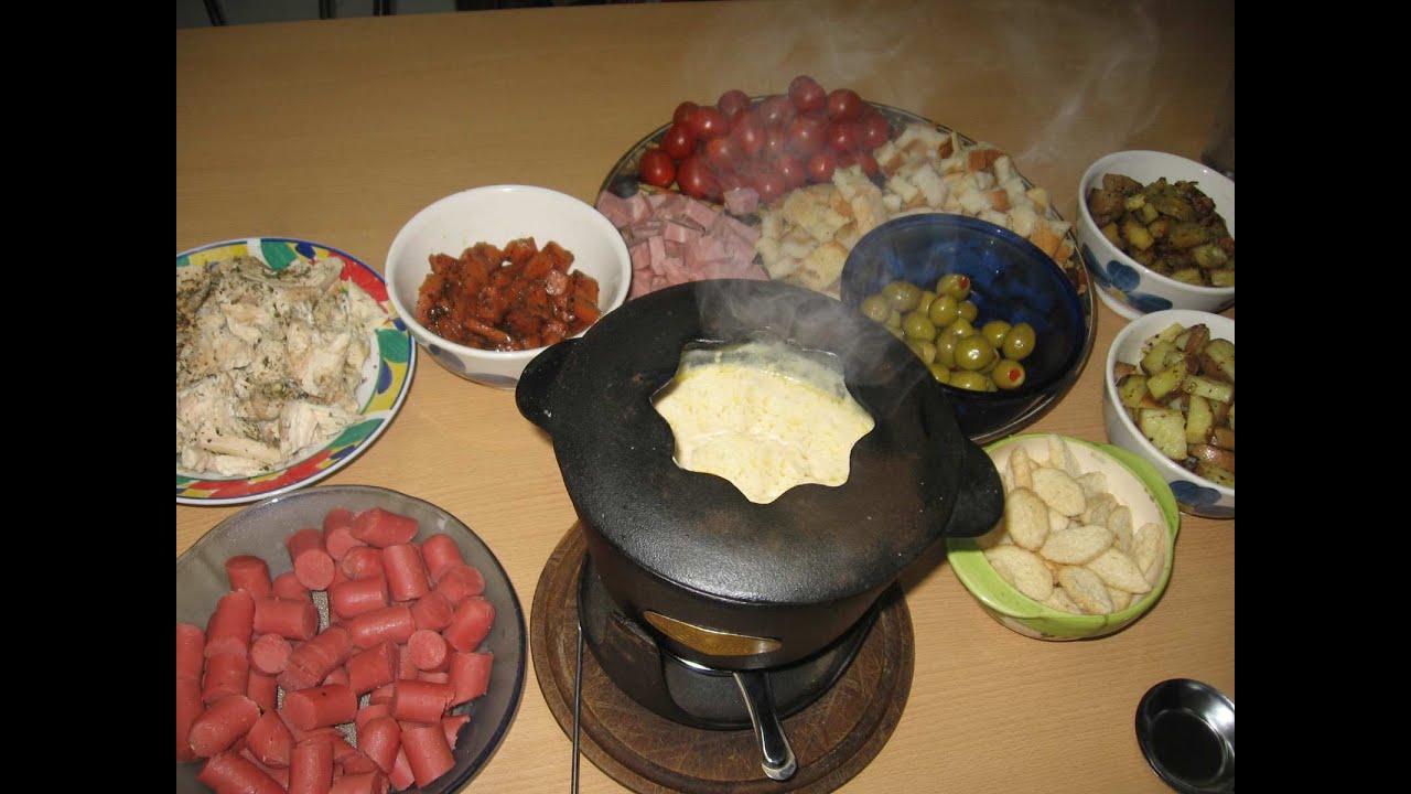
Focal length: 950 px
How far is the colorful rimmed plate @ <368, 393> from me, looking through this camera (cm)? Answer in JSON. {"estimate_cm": 61.3}
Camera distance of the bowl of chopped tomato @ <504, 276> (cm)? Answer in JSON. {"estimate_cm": 65.2}
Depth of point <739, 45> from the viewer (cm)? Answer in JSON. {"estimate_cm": 89.6}
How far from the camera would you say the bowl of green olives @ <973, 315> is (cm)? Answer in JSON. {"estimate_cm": 64.6}
